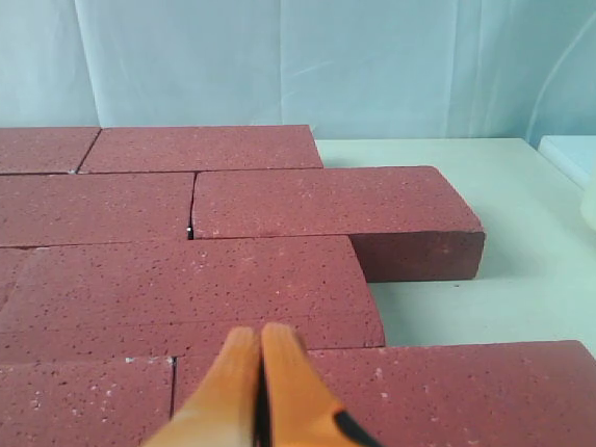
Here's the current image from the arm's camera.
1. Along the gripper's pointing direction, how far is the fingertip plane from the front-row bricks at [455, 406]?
~11.7 cm
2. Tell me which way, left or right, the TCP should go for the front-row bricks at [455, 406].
right
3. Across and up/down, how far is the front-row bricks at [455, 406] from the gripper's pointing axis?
right by 10.0 cm, down by 10.9 cm
